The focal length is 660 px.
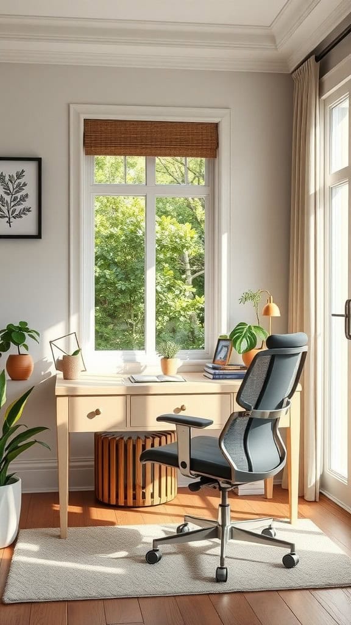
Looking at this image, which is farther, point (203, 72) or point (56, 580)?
point (203, 72)

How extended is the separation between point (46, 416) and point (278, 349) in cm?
190

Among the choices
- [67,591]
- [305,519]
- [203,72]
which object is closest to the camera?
[67,591]

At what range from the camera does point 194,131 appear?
421 cm

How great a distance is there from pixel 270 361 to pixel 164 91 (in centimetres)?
220

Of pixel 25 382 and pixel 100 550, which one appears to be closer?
pixel 100 550

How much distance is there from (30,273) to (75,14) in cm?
152

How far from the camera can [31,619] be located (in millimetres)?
2469

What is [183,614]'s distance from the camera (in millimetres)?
2498

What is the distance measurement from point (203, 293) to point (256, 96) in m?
1.31

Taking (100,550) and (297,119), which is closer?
(100,550)

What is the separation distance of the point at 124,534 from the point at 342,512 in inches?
49.2

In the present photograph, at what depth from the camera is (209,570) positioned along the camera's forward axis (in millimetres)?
2855

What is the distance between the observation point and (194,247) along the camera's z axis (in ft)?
14.2

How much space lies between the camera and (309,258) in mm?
3891

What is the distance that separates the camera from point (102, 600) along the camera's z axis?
8.57ft

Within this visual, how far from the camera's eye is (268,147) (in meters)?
4.27

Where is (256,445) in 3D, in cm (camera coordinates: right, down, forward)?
(35, 57, 285)

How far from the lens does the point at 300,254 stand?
402 cm

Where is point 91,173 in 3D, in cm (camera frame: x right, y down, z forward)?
(-54, -88, 420)

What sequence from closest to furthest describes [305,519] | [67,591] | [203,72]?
[67,591], [305,519], [203,72]

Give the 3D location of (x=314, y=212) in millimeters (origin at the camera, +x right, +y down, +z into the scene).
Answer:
(821, -593, 3902)

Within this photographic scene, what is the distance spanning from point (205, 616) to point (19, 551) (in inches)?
40.5
